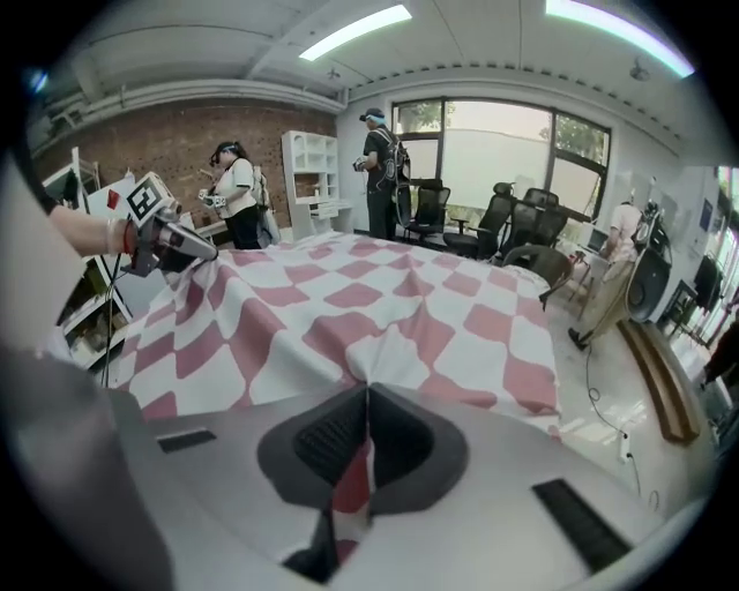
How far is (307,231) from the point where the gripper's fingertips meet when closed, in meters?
2.972

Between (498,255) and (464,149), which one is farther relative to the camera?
(464,149)

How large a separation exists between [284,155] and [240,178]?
5.165 ft

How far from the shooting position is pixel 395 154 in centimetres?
129.8

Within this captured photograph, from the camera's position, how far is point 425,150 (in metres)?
2.396

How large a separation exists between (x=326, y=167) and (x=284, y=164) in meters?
0.751

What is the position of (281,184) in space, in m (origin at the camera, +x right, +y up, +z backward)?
(-1.505, 1.873, -2.398)

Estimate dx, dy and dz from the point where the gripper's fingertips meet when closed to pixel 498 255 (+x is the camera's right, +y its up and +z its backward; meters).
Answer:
(1.380, 0.501, -1.517)

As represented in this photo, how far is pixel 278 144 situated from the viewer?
2.046 meters

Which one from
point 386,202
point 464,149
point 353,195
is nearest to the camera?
point 386,202

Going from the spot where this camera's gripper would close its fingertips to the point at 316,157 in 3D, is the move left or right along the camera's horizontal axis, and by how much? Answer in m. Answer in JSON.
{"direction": "left", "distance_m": 0.929}

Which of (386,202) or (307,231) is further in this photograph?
(307,231)

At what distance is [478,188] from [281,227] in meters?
3.360

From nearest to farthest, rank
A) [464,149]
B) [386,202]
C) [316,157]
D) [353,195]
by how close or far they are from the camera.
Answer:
[386,202]
[464,149]
[316,157]
[353,195]

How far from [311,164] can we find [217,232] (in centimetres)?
184.8

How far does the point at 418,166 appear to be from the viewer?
2629mm

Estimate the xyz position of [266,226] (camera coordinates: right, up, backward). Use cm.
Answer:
(-107.4, 71.2, -154.0)

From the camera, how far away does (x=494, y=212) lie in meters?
1.566

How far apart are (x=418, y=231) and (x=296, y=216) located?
2000mm

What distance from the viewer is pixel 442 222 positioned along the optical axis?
2.298m

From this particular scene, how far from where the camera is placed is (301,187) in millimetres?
2624

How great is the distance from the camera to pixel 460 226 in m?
1.923

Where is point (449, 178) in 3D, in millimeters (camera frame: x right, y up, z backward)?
(1290, 1967, -2416)

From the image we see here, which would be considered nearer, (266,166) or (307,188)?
(266,166)

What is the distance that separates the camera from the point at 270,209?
1.531m

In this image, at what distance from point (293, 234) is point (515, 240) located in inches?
128.07
